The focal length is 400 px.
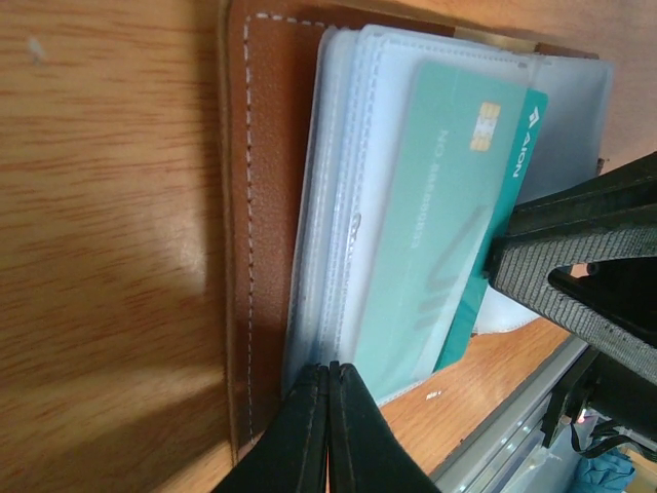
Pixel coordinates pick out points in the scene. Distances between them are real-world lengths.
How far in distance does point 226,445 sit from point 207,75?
0.077 metres

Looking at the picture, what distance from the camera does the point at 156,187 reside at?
61 mm

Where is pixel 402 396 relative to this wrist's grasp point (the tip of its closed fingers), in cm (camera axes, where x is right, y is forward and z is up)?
(2.7, 4.9, -2.2)

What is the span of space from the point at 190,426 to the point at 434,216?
0.229ft

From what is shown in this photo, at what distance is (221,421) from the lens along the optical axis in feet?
0.283

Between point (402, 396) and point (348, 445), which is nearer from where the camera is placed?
point (348, 445)

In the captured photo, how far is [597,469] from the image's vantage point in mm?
664

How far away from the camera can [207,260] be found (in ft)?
0.234

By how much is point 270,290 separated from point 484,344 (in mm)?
140

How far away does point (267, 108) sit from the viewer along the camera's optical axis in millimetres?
67

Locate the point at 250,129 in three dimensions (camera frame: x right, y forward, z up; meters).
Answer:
(-0.012, 0.066, 0.019)

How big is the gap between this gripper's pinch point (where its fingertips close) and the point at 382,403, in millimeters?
28

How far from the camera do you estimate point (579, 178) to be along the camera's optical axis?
14.0 centimetres

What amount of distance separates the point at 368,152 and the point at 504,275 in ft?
0.220

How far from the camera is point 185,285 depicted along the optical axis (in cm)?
7.0

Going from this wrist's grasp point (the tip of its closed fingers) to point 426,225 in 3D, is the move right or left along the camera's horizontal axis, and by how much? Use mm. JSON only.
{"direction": "right", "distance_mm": 23}

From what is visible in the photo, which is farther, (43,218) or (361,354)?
(361,354)

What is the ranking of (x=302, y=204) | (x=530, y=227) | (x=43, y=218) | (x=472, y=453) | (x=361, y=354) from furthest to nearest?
1. (x=472, y=453)
2. (x=530, y=227)
3. (x=361, y=354)
4. (x=302, y=204)
5. (x=43, y=218)

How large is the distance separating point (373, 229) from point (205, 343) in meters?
0.040

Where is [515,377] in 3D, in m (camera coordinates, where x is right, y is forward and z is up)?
(0.117, 0.244, -0.082)

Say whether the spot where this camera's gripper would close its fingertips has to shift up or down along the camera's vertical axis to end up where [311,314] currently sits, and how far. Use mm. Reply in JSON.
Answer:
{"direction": "up", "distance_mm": 19}

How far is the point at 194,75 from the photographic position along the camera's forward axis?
5.9cm

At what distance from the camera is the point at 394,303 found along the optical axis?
98mm

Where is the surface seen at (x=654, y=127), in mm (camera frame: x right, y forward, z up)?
(231, 280, 81)

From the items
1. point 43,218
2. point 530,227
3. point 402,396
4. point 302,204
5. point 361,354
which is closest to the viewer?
point 43,218

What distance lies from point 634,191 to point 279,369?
0.120m
